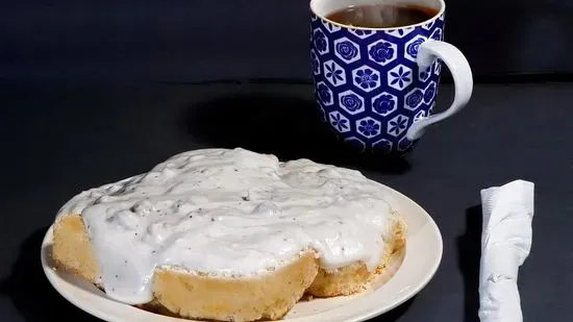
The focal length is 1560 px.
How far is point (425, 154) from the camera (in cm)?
112.2
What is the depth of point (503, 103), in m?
1.197
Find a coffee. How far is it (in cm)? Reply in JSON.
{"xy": [381, 16], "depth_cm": 108.8}
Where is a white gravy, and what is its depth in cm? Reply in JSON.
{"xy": [230, 217], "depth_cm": 91.2}
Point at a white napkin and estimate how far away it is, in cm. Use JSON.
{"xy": [504, 249], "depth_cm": 96.6}
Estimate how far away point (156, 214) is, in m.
0.916
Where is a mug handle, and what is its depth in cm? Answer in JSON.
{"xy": [457, 76], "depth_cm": 104.3}
